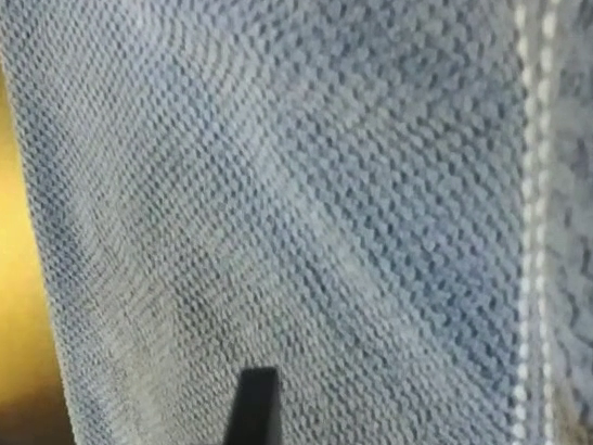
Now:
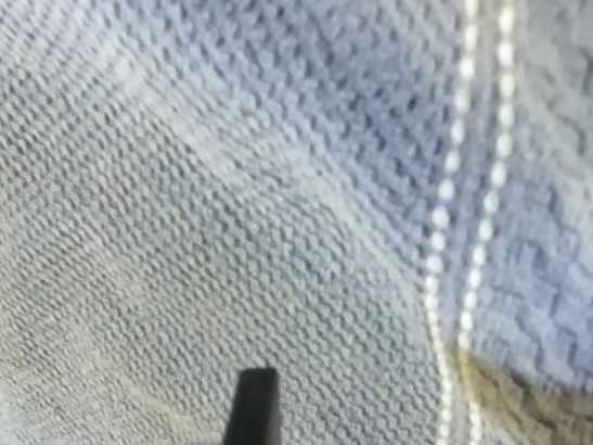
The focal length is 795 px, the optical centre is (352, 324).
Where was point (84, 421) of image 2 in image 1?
out of view
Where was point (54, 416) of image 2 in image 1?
out of view
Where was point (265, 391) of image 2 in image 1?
on the gripper
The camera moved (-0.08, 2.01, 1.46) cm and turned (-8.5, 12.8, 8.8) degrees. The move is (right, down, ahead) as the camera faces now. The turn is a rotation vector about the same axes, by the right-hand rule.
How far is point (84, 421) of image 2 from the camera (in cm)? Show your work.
In image 1: out of view, so can't triangulate
Estimated depth ≈ 31.4 cm
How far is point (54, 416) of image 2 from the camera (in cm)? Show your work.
In image 1: out of view, so can't triangulate
Estimated depth ≈ 32.4 cm
